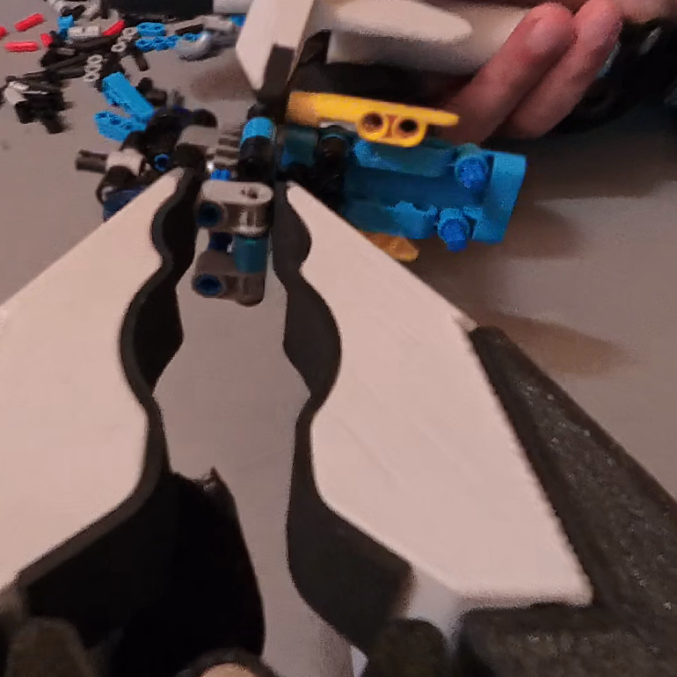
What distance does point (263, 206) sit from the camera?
0.443 feet

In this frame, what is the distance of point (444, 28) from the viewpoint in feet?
0.614

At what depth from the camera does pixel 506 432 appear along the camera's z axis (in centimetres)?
8.4

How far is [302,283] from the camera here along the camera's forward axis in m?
0.103

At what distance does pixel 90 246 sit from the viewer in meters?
0.104

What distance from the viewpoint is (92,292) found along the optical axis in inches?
3.76

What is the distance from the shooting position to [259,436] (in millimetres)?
218

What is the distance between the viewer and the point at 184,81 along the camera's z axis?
325 millimetres
